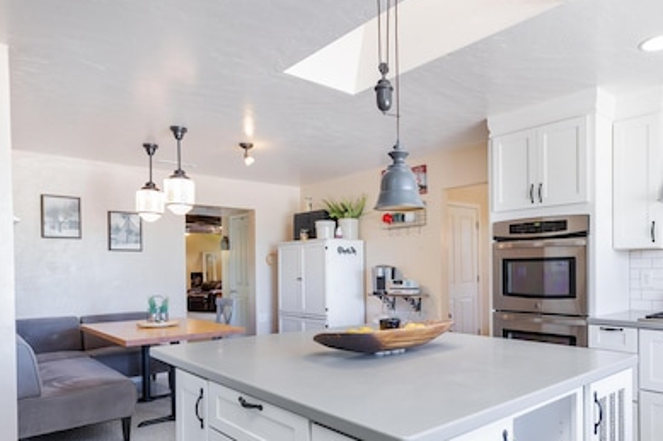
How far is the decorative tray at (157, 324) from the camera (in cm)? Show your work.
Edges: (137, 324), (178, 324)
Actual size ≈ 37.3 cm
Apparent size = 178 − 137 = 41 px
Focal length ≈ 480 px
Distance from the camera = focal length × actual size / apparent size = 480 × 37.3 / 41 = 436.7 cm
